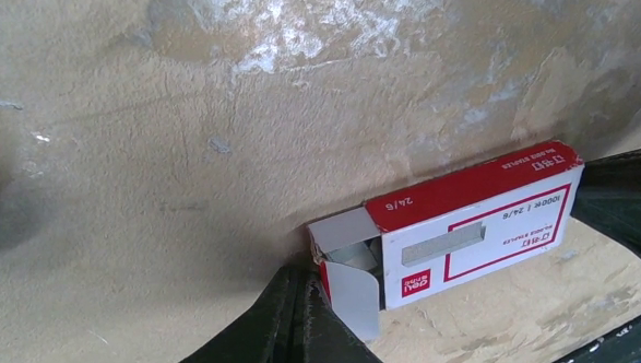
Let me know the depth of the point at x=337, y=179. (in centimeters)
The camera sees the point at x=337, y=179 at a depth of 13.2cm.
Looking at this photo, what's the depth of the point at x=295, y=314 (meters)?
In camera coordinates, the point at x=295, y=314 has a depth of 0.103m.
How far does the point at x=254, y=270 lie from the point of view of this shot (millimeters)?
From where the picture was taken, the point at x=254, y=270 is about 142mm away.
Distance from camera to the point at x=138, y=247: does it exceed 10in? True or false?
False
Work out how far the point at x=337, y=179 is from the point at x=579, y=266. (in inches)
The point at x=579, y=266 lies at a distance from the point at x=337, y=179 of about 5.6in.
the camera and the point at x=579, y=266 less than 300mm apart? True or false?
True
